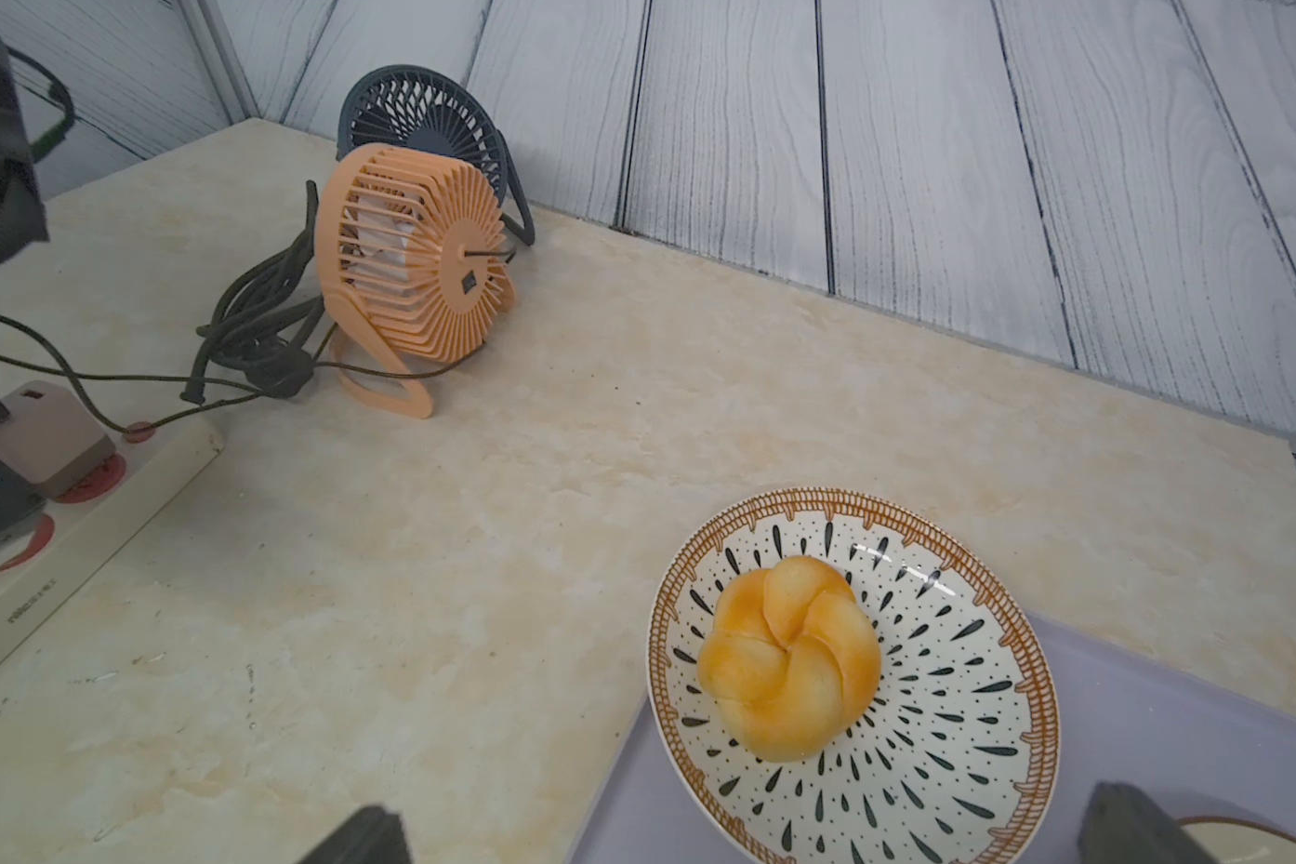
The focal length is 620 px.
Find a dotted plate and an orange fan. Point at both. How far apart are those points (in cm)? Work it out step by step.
Dotted plate: at (892, 822), depth ≈ 28.1 cm
Orange fan: at (409, 232), depth ≈ 37.9 cm
Offset across the image ≈ 38.4 cm
Depth offset = 37.9 − 28.1 = 9.8 cm
Distance = √(offset across the image² + depth offset²) = √(38.4² + 9.8²) = 39.6 cm
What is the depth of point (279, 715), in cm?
30.6
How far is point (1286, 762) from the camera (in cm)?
32.3
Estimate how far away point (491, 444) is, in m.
0.420
